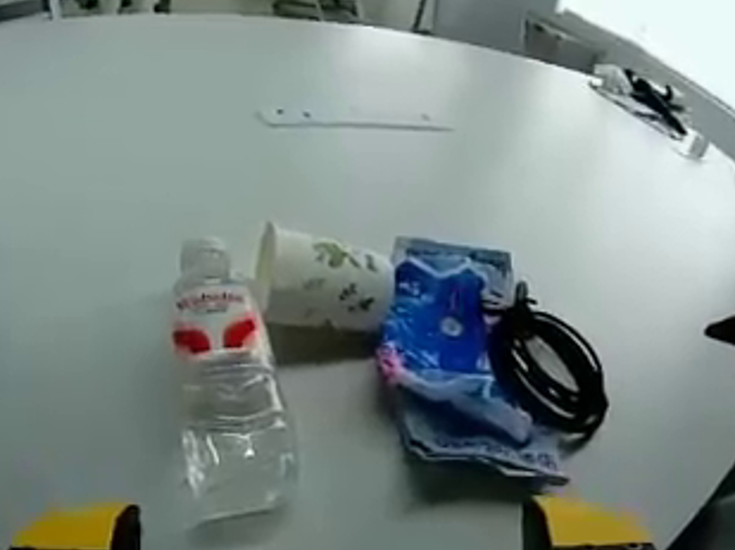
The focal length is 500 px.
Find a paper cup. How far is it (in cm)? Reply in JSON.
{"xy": [312, 282], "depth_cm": 29.3}
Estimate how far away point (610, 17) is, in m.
2.262
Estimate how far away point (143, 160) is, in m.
0.456
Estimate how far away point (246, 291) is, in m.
0.278
